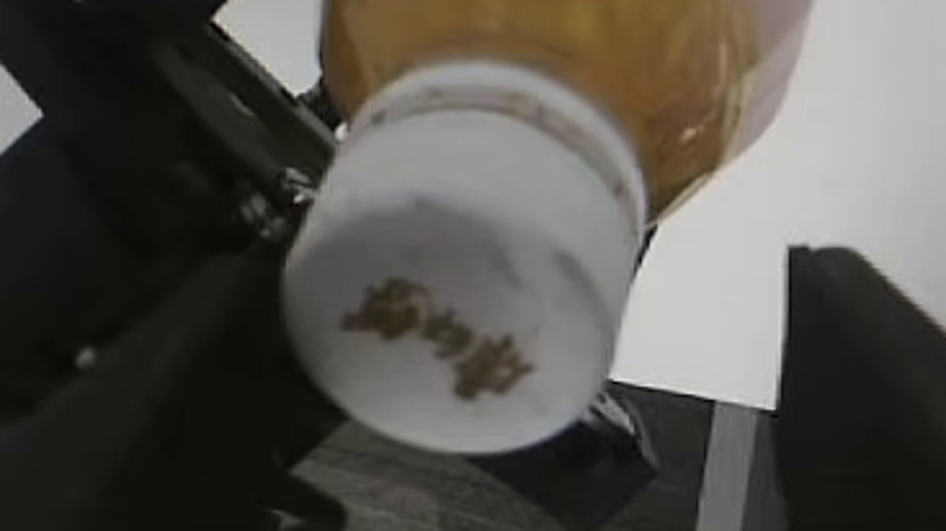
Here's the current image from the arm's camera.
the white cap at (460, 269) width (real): 2.6 centimetres
